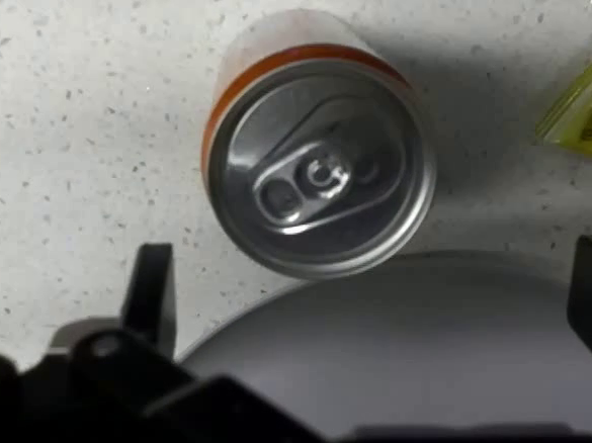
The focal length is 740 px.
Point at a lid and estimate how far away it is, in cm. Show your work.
Position in the image: (320, 180)
Endpoints: (214, 206), (423, 132)
Apparent size = sqrt((423 - 214)^2 + (206 - 132)^2) = 222 px
Physical size: about 5.3 cm
Depth = focal length * physical size / apparent size = 740 * 5.3 / 222 = 17.7 cm
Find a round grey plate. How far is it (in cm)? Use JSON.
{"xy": [427, 342], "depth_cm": 29.4}
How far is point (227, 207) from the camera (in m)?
0.182
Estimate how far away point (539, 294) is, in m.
0.287
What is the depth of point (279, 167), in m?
0.177
